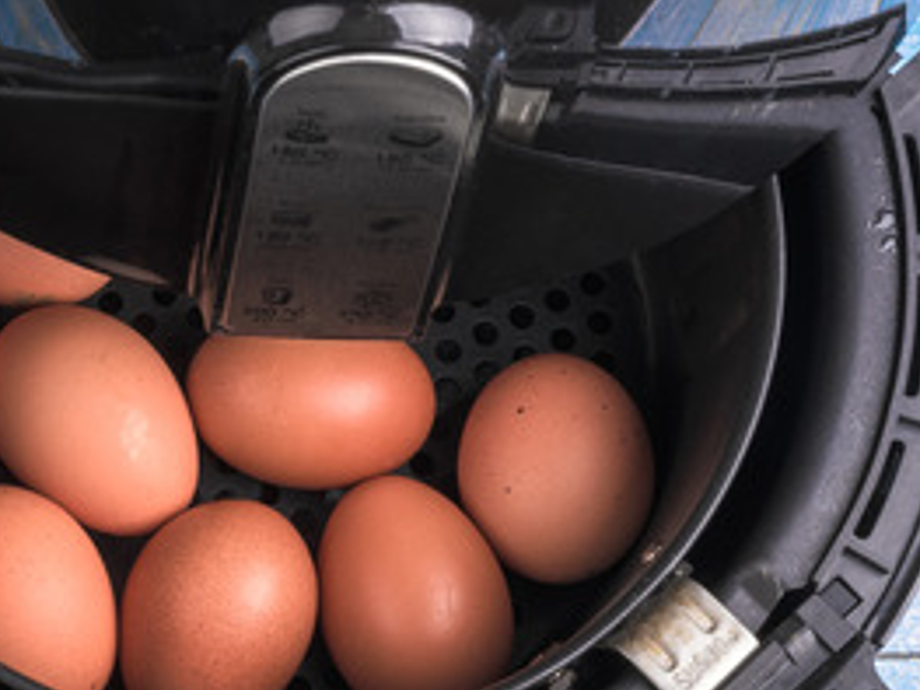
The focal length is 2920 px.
(1) Give the true size of the brown egg seen at (309,408) along its longest axis. Report lengths in m.
Solution: 0.055 m.
